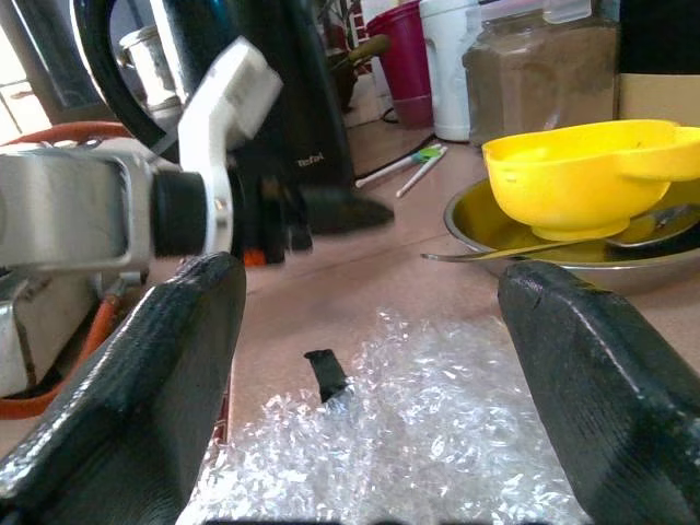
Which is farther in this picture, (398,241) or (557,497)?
(398,241)

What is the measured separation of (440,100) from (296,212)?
1.245ft

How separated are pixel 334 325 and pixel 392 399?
10.1cm

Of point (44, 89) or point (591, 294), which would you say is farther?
point (44, 89)

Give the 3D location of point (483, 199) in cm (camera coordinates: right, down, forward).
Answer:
(9.3, -4.0, 29.9)

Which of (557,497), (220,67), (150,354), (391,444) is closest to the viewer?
(150,354)

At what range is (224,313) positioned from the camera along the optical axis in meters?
0.086

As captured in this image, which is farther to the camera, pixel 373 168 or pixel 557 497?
pixel 373 168

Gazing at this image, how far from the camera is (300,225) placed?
0.739 ft

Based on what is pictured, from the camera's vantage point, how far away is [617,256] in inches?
9.19

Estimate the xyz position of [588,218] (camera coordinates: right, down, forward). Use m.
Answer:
(0.131, -0.022, 0.237)

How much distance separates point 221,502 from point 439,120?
0.503m

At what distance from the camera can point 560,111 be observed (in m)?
0.377

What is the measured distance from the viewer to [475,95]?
0.439m

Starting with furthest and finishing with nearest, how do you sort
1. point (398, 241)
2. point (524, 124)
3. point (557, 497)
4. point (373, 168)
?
point (373, 168) → point (524, 124) → point (398, 241) → point (557, 497)

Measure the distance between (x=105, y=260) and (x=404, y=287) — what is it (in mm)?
164

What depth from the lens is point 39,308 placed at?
45.5 cm

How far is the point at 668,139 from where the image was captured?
23.4 centimetres

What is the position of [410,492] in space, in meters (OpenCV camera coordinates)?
(0.018, 0.066, 0.124)

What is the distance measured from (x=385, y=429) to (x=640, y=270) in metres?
0.135

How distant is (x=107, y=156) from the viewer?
18.5cm

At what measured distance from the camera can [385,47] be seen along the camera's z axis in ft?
1.705

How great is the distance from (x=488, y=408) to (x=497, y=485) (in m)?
0.024
